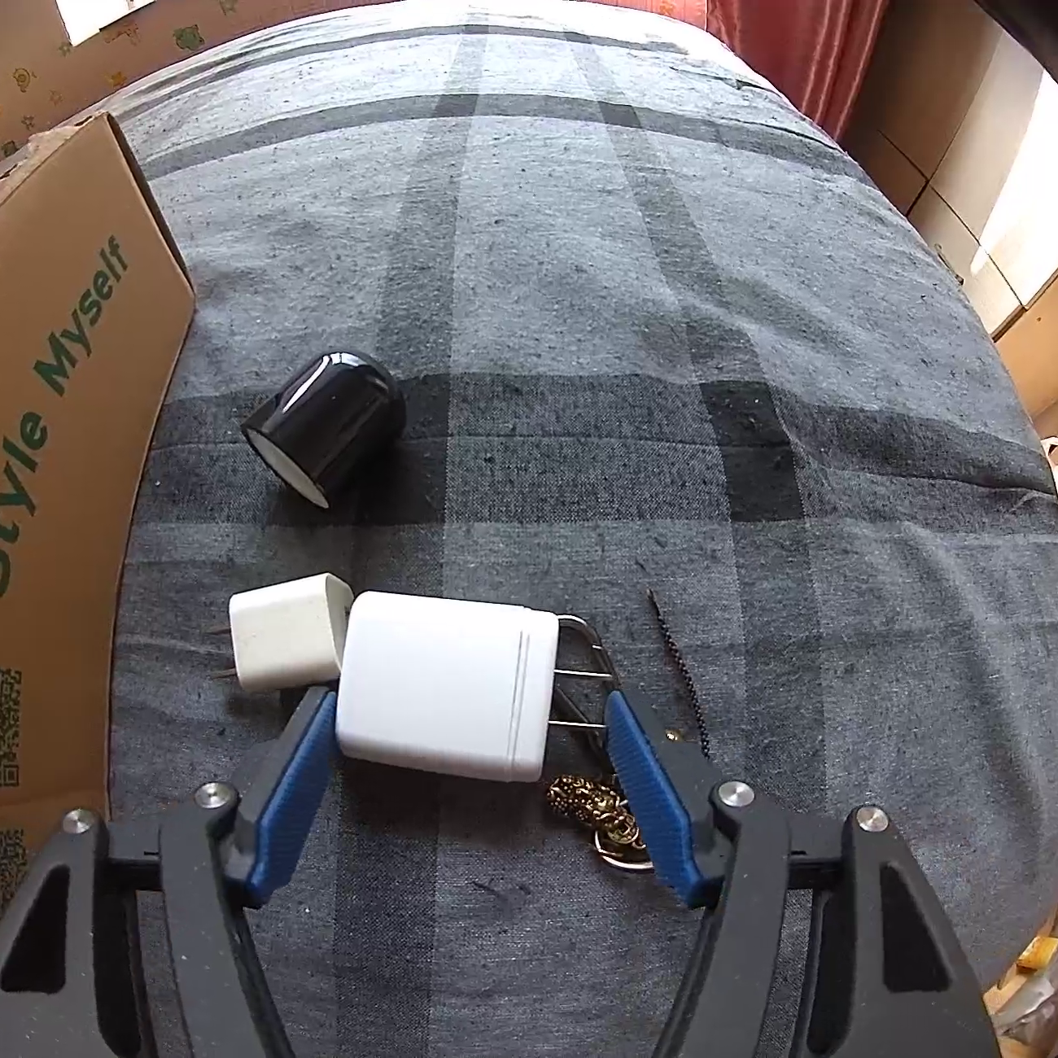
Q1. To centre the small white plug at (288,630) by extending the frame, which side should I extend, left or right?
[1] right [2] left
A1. 2

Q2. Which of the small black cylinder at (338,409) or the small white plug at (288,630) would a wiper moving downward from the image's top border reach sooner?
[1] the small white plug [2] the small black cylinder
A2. 2

